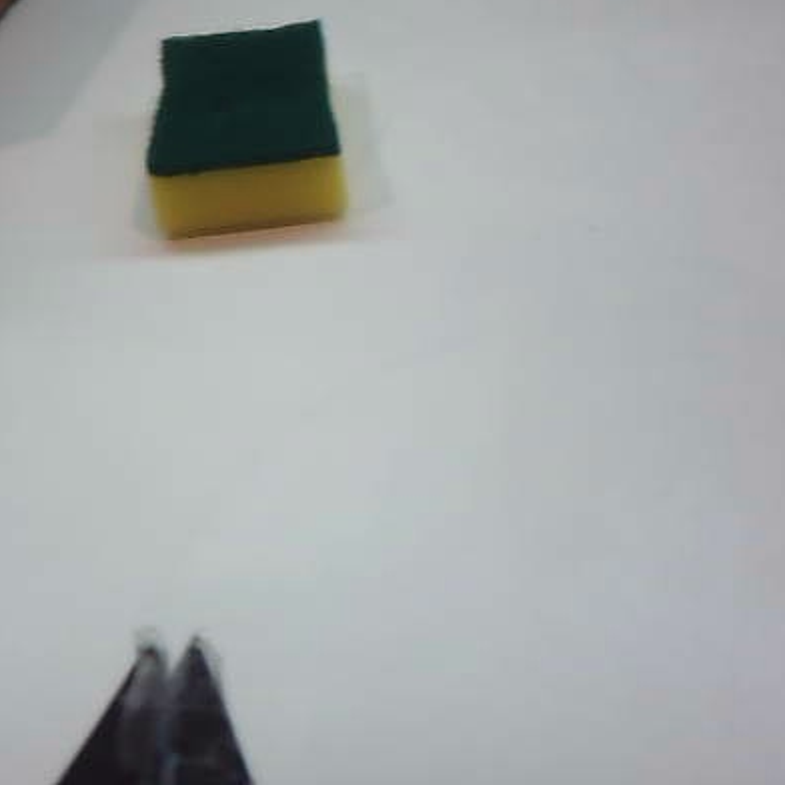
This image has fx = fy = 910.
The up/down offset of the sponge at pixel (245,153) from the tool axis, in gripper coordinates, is 40 millimeters down.
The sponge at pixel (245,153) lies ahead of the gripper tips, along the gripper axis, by 236 millimeters.
